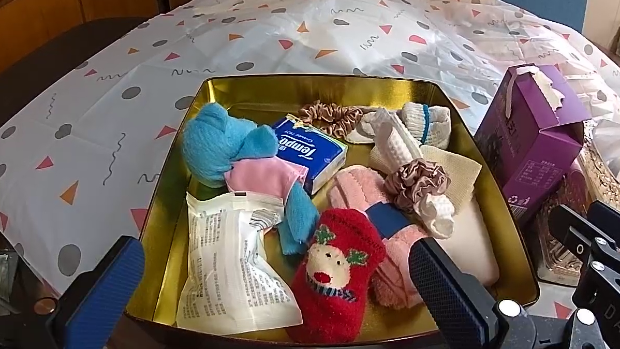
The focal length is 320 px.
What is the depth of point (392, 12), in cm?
59.5
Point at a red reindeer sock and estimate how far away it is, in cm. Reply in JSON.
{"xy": [331, 279], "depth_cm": 19.0}
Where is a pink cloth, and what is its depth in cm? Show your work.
Location: (271, 176)
Edge pixels: (262, 193), (269, 157)
Span in the image = sqrt((269 - 262)^2 + (193 - 157)^2) = 37 px
Actual span ≈ 2.9 cm
Distance from the camera = focal length * actual span / span in the image = 320 * 2.9 / 37 = 25.1 cm
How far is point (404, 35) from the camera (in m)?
0.55
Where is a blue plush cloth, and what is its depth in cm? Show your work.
Location: (216, 139)
Edge pixels: (185, 162), (253, 122)
Span in the image = sqrt((253 - 185)^2 + (162 - 122)^2) = 79 px
Actual span ≈ 6.5 cm
Distance from the camera = focal length * actual span / span in the image = 320 * 6.5 / 79 = 26.3 cm
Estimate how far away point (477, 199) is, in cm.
24.8
